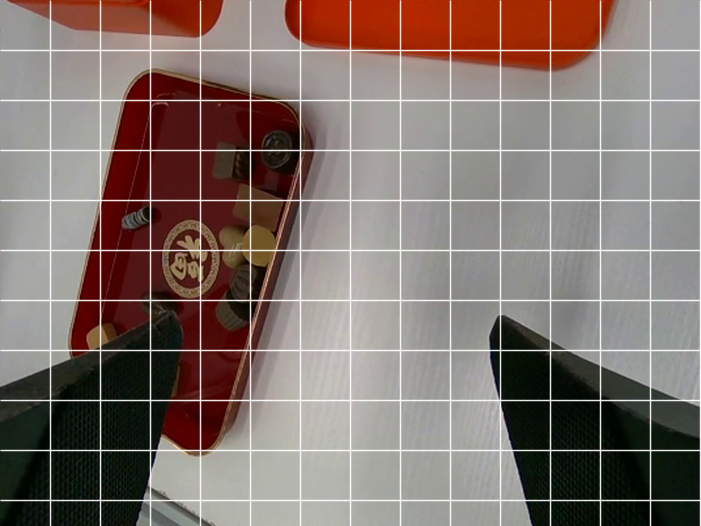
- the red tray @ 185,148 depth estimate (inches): 14.4
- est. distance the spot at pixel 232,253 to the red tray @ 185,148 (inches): 3.7
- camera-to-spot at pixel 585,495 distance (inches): 3.6
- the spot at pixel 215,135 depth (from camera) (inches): 13.9
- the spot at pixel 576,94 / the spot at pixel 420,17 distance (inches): 3.8
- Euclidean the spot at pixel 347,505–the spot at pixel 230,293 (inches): 5.9
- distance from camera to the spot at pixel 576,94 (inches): 9.8
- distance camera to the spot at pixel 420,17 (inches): 11.2
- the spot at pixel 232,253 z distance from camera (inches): 13.0
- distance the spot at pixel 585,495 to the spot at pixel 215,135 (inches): 12.7
